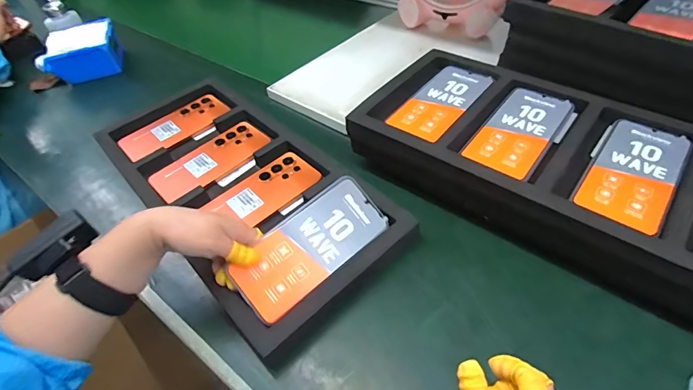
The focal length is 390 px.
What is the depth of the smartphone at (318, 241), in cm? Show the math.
Edges: (244, 300), (368, 197)
Physical span parallel to the image plane ~ 17.4 cm
Apparent span = sqrt((368 - 244)**2 + (300 - 197)**2) = 161 px
Distance = focal length * physical span / apparent span = 390 * 17.4 / 161 = 42.1 cm
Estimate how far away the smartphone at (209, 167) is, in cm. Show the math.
Edges: (157, 193), (261, 131)
Physical span parallel to the image plane ~ 18.0 cm
Apparent span = sqrt((261 - 157)**2 + (193 - 131)**2) = 121 px
Distance = focal length * physical span / apparent span = 390 * 18.0 / 121 = 58.0 cm
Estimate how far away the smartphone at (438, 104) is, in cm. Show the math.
Edges: (385, 121), (492, 79)
Physical span parallel to the image plane ~ 15.6 cm
Apparent span = sqrt((492 - 385)**2 + (121 - 79)**2) = 115 px
Distance = focal length * physical span / apparent span = 390 * 15.6 / 115 = 52.9 cm
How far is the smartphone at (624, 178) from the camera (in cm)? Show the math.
Edges: (652, 128), (613, 221)
Physical span parallel to the image plane ~ 10.7 cm
Apparent span = sqrt((652 - 613)**2 + (221 - 128)**2) = 101 px
Distance = focal length * physical span / apparent span = 390 * 10.7 / 101 = 41.3 cm
